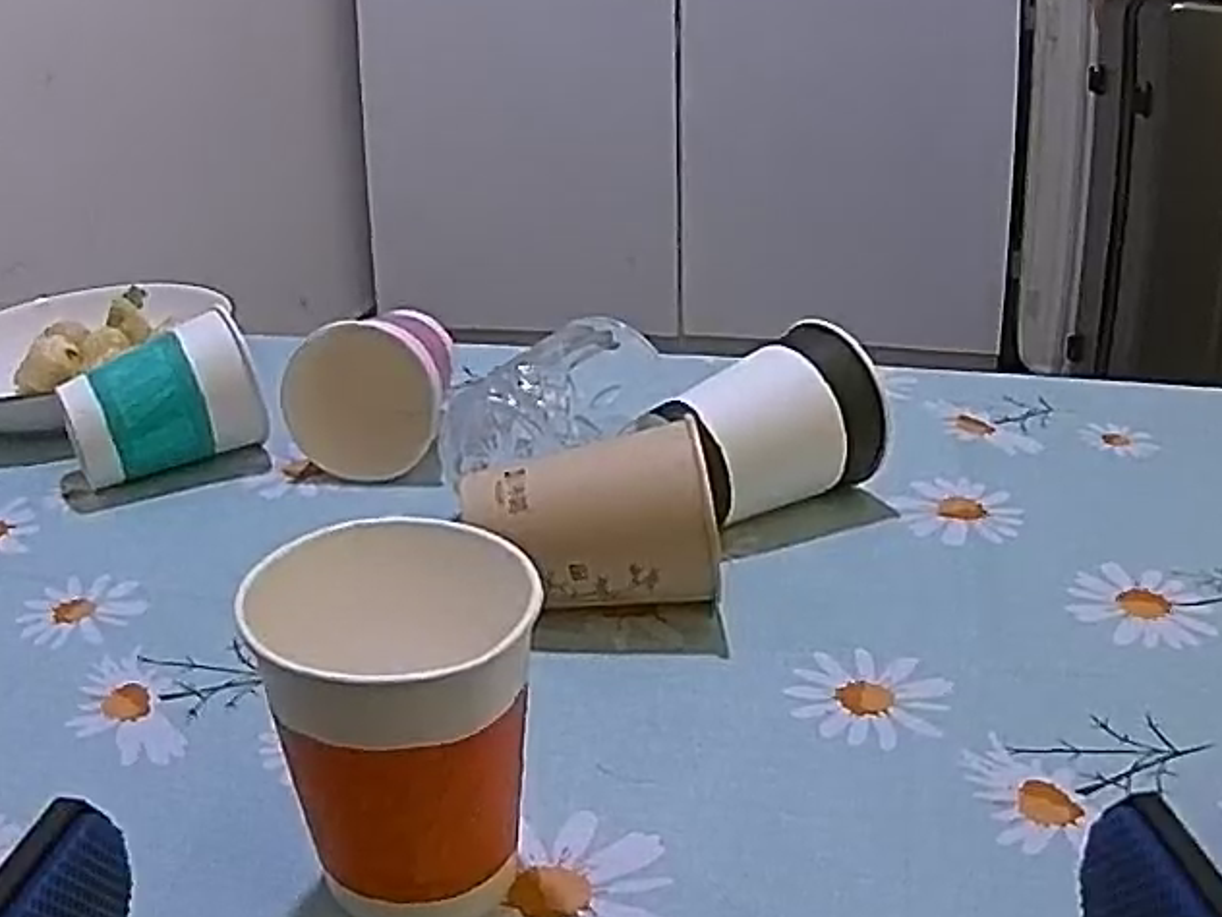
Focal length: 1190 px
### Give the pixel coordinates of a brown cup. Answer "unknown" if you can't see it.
(613, 509)

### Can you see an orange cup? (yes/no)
yes

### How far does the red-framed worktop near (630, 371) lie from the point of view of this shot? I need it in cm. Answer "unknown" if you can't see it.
unknown

